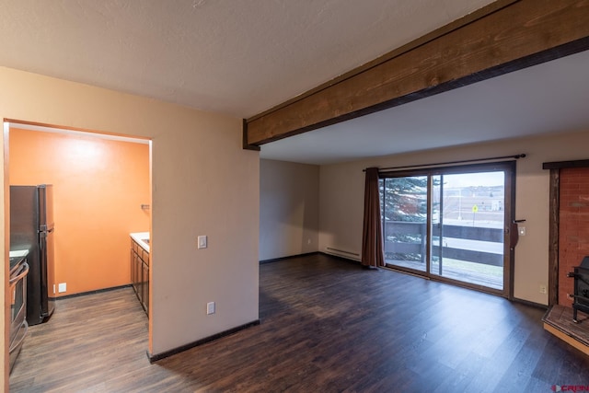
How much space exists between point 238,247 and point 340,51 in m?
2.16

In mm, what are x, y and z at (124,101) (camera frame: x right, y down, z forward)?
(-1436, -802, 2121)

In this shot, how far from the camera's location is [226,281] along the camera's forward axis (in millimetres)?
2742

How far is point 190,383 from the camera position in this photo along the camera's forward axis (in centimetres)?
202

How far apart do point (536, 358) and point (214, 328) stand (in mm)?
3151

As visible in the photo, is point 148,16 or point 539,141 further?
point 539,141

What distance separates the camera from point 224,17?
3.90 feet

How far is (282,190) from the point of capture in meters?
6.08

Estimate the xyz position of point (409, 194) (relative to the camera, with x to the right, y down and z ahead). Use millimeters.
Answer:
(2337, -37, 5074)

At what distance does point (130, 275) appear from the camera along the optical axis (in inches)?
160

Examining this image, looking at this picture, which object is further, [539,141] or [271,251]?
[271,251]

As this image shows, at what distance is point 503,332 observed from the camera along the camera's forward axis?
2.83 meters

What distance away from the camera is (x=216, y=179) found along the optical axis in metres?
2.64

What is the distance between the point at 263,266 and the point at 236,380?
343 centimetres

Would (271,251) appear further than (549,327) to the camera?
Yes

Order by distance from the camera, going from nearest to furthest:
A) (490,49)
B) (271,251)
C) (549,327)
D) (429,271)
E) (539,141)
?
(490,49) → (549,327) → (539,141) → (429,271) → (271,251)

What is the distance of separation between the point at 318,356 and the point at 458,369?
48.7 inches

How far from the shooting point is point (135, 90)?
207cm

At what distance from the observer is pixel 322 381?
2.07 meters

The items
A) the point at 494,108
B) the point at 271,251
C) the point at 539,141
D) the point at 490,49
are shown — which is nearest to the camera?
the point at 490,49

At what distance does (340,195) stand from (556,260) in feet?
12.6

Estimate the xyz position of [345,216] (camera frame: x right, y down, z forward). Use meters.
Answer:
(1.26, 0.50, 6.16)

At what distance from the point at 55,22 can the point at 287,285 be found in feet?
13.2
